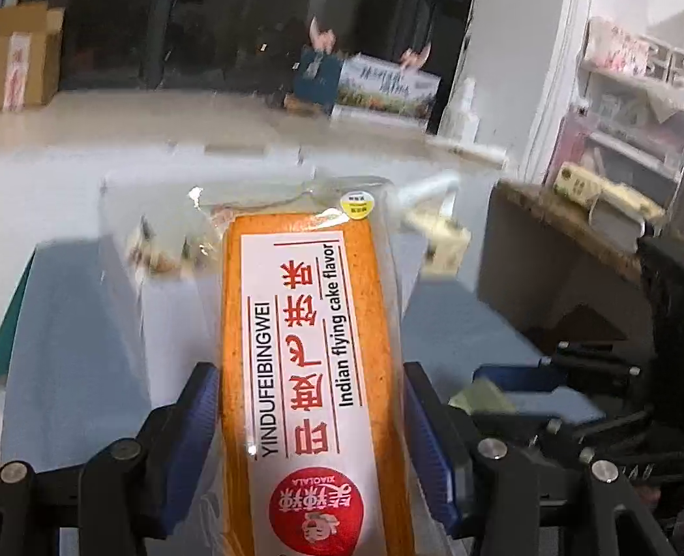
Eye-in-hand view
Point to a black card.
I'd need a view that shows the black card, and this one doesn't.
What's farther from the viewpoint: the spot at <184, 357> or the white box near <161, 285>? Use a full sentence.
Of the spot at <184, 357> and the white box near <161, 285>, the one sitting further away is the spot at <184, 357>.
